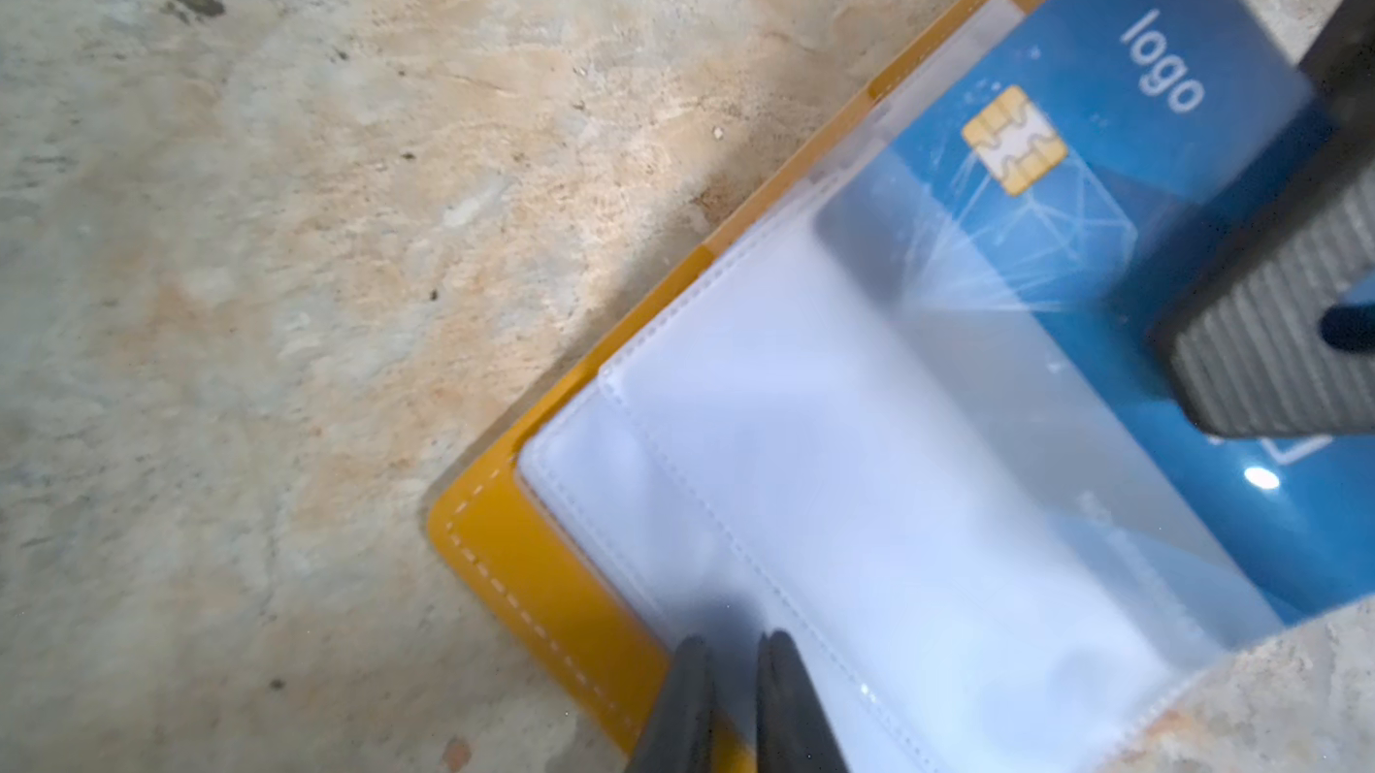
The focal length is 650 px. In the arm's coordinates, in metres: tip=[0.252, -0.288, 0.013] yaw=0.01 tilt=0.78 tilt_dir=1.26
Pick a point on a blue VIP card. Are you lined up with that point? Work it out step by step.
Blue VIP card: at (1066, 183)
Going straight down, the gripper lands at: (708, 656)
Error right in the image ≈ 0.033 m
Error up in the image ≈ 0.059 m
Image right, in the arm's axes = (cos(yaw), sin(yaw)) = (cos(0.01), sin(0.01)) = (1.000, 0.010)
Image up, in the arm's axes = (-sin(yaw), cos(yaw)) = (-0.010, 1.000)
Move = error right × image right + error up × image up = 0.033 × (1.000, 0.010) + 0.059 × (-0.010, 1.000) = (0.032, 0.059) m
New position = tip + move = (0.252, -0.288) + (0.032, 0.059) = (0.284, -0.229) m
Distance to move = √(0.032² + 0.059²) = 0.067 m
Lined up (within 0.02 m)? 0.067 ≥ 0.02, so no
